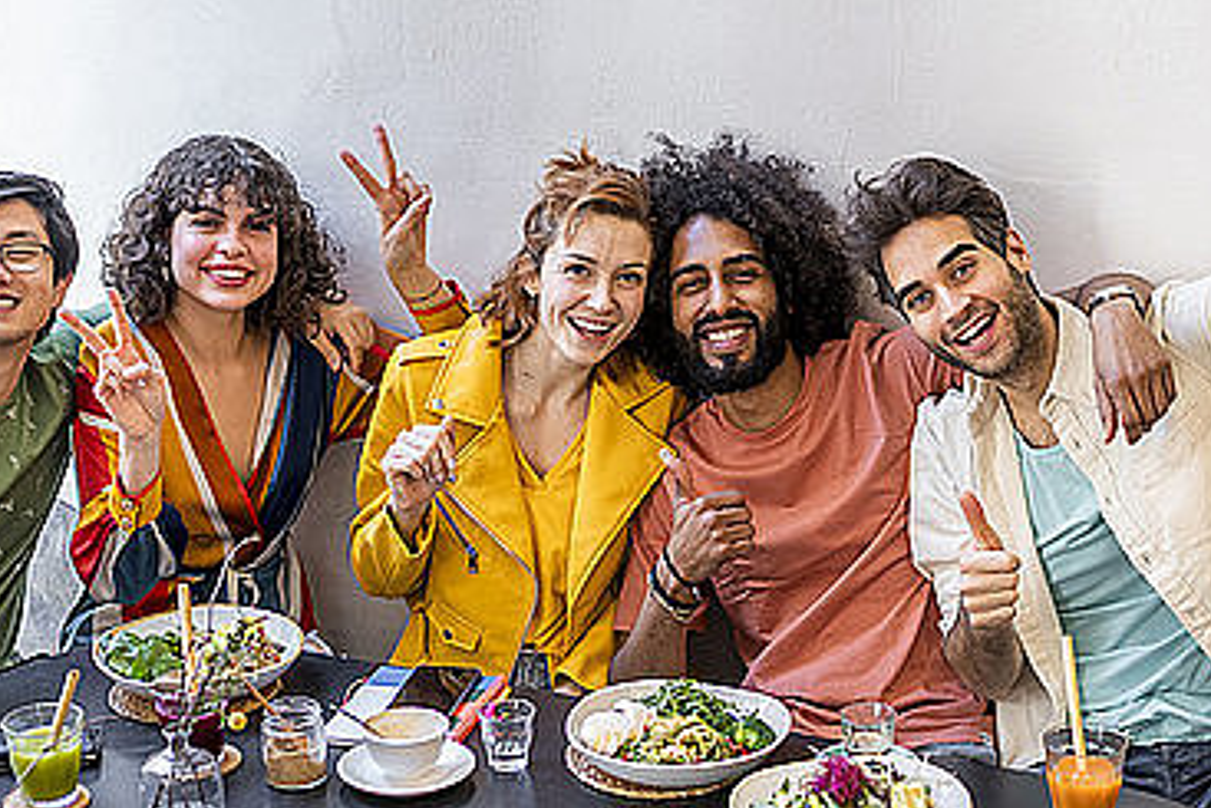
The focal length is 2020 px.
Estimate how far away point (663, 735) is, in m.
2.439
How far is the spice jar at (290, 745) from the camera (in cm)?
244.7
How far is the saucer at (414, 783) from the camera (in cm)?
246.1
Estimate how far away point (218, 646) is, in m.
2.723
